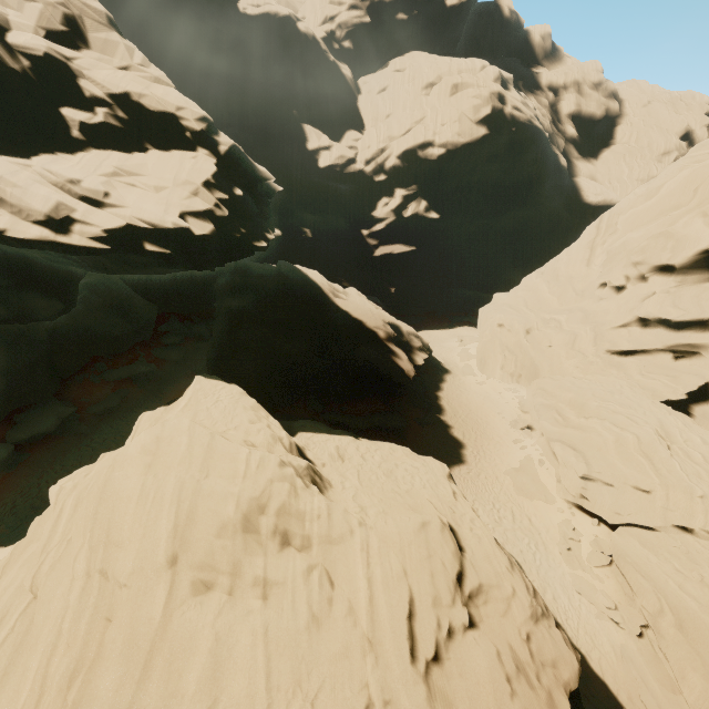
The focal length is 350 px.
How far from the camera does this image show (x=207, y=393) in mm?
14469

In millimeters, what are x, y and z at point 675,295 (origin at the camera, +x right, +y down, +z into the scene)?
(22660, -4188, 25047)

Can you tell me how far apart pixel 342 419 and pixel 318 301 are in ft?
33.1

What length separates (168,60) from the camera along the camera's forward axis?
172 ft

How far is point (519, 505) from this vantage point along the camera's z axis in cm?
2188

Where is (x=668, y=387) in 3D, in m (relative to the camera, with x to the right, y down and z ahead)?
(21.69, 2.26, 24.48)

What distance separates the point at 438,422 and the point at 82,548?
79.5 feet

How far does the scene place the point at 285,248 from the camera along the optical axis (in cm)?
5309

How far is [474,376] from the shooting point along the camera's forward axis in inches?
1473

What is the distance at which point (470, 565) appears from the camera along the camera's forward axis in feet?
36.6

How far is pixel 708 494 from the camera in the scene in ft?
56.2

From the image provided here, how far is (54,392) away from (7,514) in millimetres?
10211

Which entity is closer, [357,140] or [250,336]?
[250,336]

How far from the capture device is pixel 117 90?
17.4 metres

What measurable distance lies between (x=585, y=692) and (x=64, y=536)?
19.9 meters

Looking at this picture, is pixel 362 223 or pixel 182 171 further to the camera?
pixel 362 223

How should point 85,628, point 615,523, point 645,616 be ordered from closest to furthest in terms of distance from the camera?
point 85,628 < point 645,616 < point 615,523

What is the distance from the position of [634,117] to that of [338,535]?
109m

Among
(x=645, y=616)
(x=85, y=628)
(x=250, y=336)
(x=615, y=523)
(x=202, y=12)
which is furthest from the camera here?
(x=202, y=12)

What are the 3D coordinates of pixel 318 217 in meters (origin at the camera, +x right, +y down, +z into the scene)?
(-5.63, -21.38, 55.41)

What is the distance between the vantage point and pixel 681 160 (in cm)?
2772

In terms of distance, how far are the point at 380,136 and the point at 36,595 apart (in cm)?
6303
